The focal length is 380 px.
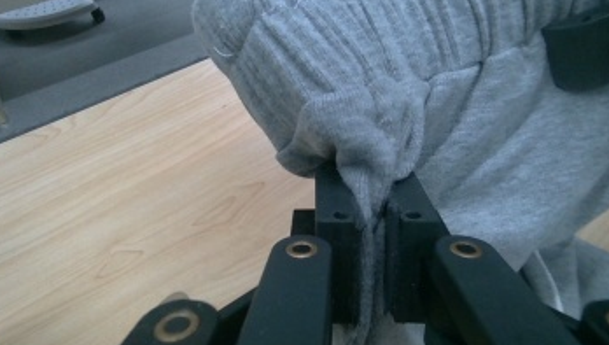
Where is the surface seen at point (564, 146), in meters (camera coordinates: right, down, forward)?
(0.080, -0.008, 0.112)

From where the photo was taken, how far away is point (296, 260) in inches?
2.69

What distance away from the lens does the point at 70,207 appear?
0.297 metres

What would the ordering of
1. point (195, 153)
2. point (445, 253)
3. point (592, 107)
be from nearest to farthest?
point (445, 253) → point (592, 107) → point (195, 153)

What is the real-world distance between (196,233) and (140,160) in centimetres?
9.6

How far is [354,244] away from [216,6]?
6.4cm

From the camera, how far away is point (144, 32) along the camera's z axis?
1619mm

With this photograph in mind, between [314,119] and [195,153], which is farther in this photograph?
[195,153]

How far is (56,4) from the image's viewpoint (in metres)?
1.577

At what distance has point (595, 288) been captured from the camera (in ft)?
0.706

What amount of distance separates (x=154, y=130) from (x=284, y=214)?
0.155 m

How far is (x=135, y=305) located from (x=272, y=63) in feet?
0.697

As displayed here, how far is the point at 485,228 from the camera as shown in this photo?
10.0cm

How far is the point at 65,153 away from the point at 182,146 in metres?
0.103

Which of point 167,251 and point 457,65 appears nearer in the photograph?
point 457,65

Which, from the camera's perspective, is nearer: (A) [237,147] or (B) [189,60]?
(A) [237,147]

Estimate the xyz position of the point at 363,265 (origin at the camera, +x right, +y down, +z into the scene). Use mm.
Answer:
(14, 21, 88)

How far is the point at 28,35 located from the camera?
1.653 m

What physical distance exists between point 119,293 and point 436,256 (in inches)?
9.45

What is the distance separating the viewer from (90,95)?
1368 millimetres

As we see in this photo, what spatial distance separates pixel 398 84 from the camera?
9.5cm

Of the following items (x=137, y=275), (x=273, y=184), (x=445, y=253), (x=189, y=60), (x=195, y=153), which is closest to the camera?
(x=445, y=253)

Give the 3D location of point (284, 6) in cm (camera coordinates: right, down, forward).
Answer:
(-0.5, -4.0, 9.0)
